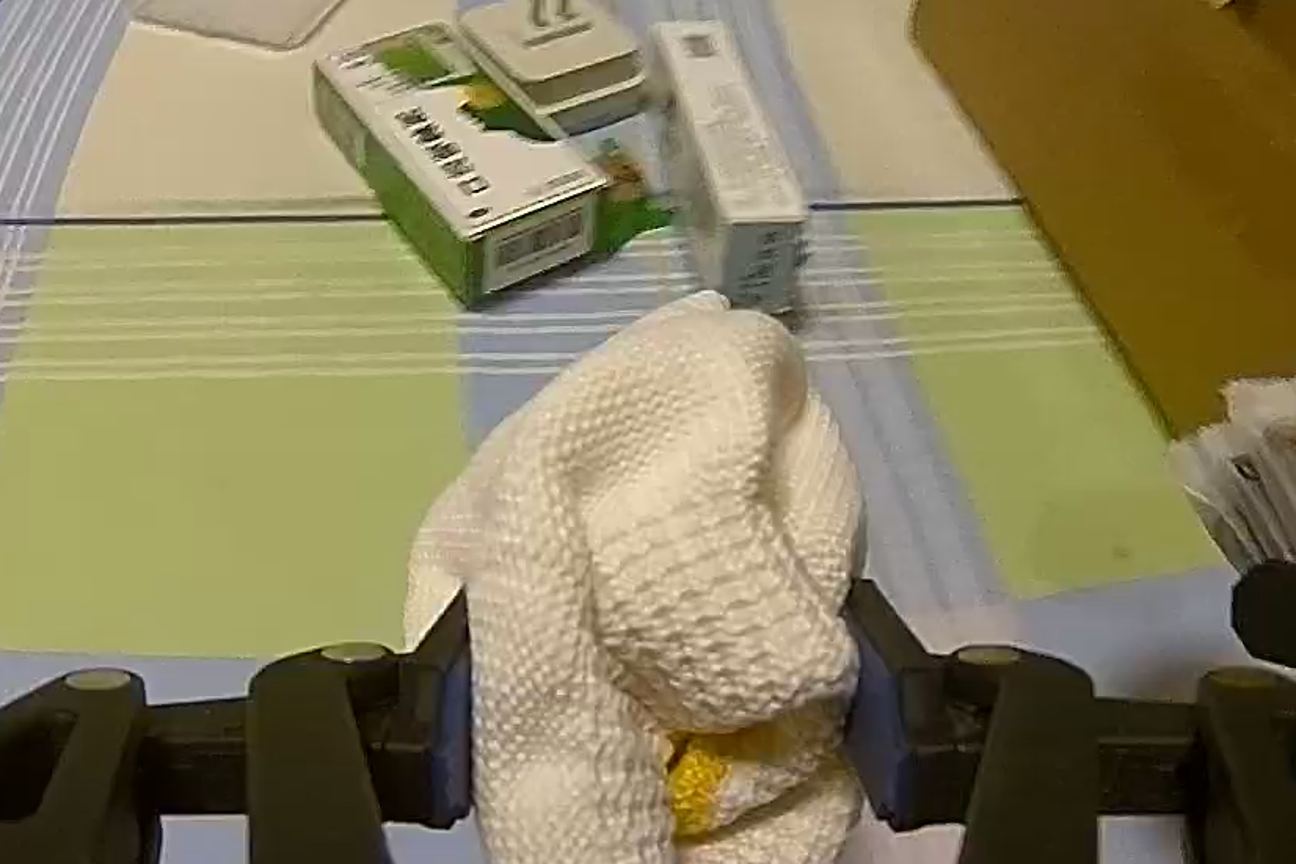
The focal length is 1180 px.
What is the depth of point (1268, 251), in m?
0.306
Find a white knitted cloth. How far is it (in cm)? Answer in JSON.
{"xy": [650, 537], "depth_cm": 12.1}
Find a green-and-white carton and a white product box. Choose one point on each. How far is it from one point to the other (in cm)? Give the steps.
Green-and-white carton: pixel (485, 188), depth: about 35.8 cm
White product box: pixel (738, 196), depth: about 35.0 cm
Offset in the image plane: about 7.7 cm
Depth offset = 35.8 - 35.0 = 0.8 cm
Distance = sqrt(offset in the image plane^2 + depth offset^2) = sqrt(7.7^2 + 0.8^2) = 7.7 cm
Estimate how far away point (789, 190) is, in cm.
35.5
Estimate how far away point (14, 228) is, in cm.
36.0
